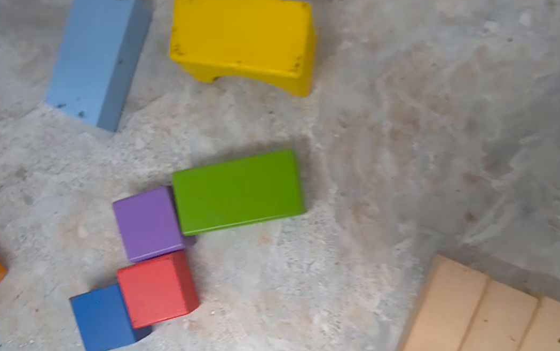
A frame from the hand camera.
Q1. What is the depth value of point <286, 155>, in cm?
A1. It's about 17.5 cm away.

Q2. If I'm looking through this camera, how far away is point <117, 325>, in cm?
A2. It's roughly 18.4 cm from the lens.

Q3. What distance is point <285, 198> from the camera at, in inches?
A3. Close to 6.8 in.

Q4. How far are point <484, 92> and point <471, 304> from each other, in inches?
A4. It comes to 3.8 in.

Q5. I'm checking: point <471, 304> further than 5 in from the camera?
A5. yes

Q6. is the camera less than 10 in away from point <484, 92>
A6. yes

